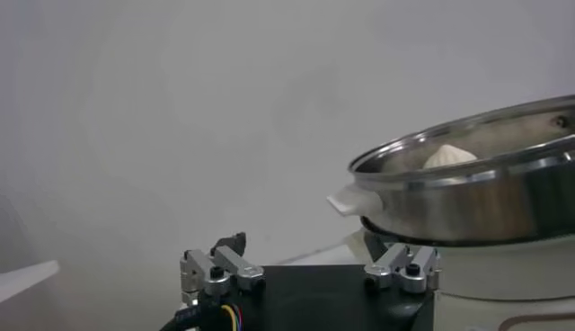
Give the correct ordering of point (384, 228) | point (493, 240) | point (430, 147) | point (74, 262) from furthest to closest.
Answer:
point (74, 262) > point (430, 147) > point (384, 228) > point (493, 240)

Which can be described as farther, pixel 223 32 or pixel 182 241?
pixel 182 241

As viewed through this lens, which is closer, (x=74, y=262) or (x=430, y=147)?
(x=430, y=147)

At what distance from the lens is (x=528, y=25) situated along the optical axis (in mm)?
643

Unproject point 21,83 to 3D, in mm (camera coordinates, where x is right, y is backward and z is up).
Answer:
(-582, -632, 183)

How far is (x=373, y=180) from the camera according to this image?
30.7cm

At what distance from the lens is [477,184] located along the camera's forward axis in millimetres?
232

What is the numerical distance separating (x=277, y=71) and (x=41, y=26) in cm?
50.5

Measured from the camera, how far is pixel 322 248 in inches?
27.76

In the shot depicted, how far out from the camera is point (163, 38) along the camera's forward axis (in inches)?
24.82

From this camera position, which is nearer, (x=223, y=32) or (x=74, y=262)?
(x=223, y=32)

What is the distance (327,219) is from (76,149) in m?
0.589

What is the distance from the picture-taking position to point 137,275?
69.4 centimetres

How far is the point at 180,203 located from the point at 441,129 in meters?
0.557

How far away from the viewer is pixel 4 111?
2.094 feet

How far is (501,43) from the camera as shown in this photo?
0.651 m

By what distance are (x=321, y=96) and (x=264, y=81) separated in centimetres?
13.0

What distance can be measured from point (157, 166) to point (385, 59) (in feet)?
1.854

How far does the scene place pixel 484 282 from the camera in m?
0.255

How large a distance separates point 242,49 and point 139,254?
0.524 m

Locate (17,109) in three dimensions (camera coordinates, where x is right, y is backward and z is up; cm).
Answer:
(-59.6, -63.9, 12.9)

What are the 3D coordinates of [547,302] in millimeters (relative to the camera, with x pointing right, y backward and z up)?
(211, -240, -110)

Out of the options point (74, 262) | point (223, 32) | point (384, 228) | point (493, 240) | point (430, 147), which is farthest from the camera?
point (74, 262)
